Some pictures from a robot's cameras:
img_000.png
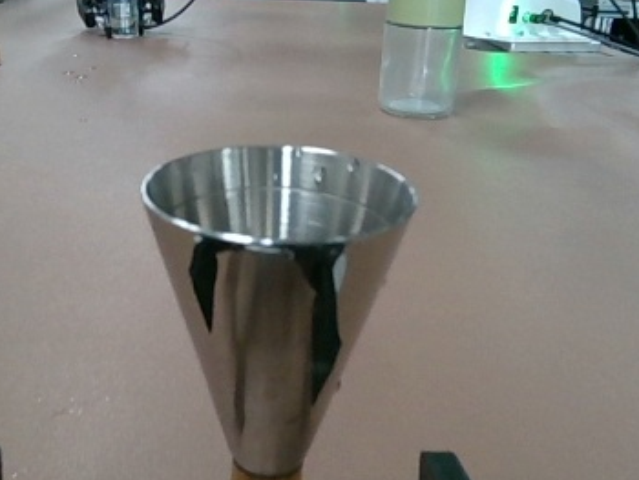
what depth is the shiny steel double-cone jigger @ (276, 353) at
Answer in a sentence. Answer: The distance between the lens and the shiny steel double-cone jigger @ (276, 353) is 116 mm.
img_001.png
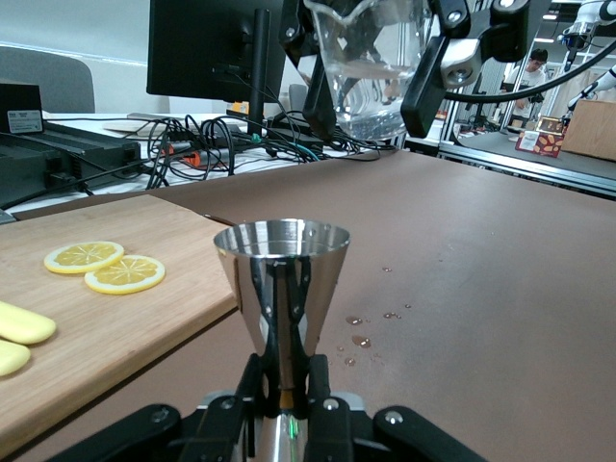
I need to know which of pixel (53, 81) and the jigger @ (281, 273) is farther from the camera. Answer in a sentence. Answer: Of pixel (53, 81) and the jigger @ (281, 273), the one farther from the camera is pixel (53, 81).
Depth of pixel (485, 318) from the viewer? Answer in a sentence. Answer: The estimated depth of pixel (485, 318) from the camera is 368 mm.
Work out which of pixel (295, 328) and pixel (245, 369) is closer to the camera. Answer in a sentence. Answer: Of pixel (245, 369) and pixel (295, 328), the one nearer the lens is pixel (295, 328).
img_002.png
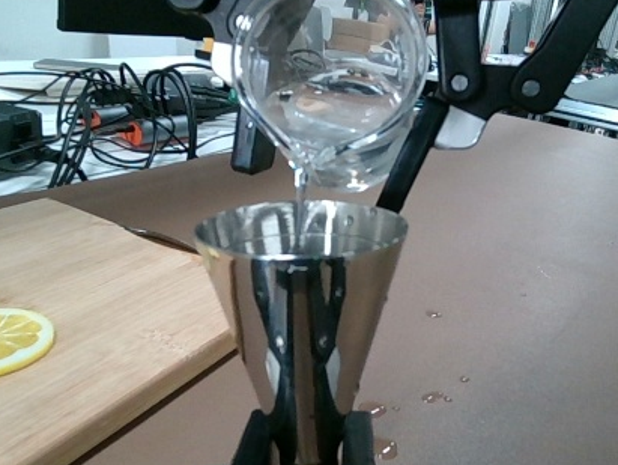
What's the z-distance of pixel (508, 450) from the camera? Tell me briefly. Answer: Pixel (508, 450) has a depth from the camera of 288 mm.
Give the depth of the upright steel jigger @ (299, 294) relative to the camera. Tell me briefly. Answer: The depth of the upright steel jigger @ (299, 294) is 113 mm.
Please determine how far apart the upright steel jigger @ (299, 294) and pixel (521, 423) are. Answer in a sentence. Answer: Pixel (521, 423) lies at a distance from the upright steel jigger @ (299, 294) of about 245 mm.
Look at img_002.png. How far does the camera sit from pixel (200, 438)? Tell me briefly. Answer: Pixel (200, 438) is at a depth of 278 mm.
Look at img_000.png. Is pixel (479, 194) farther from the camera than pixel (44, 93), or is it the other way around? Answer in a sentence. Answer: Comparing how far pixel (479, 194) and pixel (44, 93) are from the camera, the farther is pixel (44, 93).
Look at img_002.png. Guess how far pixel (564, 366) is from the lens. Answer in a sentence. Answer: From the look of it, pixel (564, 366) is 365 mm from the camera.
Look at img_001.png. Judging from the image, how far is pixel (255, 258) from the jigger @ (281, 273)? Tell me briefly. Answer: Going straight from pixel (255, 258) to the jigger @ (281, 273) covers 8 mm.
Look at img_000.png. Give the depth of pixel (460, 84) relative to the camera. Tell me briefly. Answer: The z-distance from the camera to pixel (460, 84) is 831 mm.
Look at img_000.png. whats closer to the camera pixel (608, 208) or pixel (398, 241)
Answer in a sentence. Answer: From the camera's viewpoint, the closer of pixel (608, 208) and pixel (398, 241) is pixel (398, 241).
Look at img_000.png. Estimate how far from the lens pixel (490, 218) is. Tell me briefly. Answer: From the lens, pixel (490, 218) is about 439 mm away.
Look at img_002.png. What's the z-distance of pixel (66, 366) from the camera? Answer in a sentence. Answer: The distance from the camera to pixel (66, 366) comes out to 289 mm.
